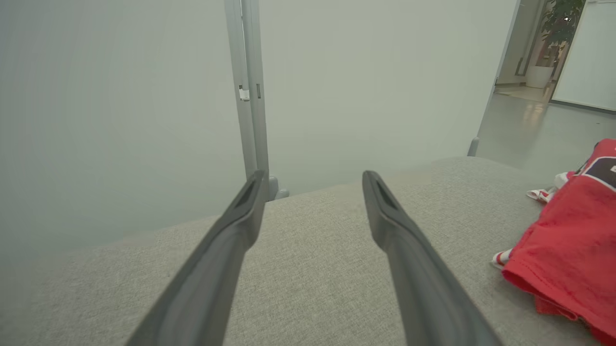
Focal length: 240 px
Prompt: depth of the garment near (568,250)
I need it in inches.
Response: 7.5

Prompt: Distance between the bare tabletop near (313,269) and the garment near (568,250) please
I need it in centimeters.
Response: 22.8

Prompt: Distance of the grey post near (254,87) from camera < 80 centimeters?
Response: yep

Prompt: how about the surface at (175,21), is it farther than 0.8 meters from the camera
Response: nope

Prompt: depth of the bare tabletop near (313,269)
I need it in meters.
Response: 0.238

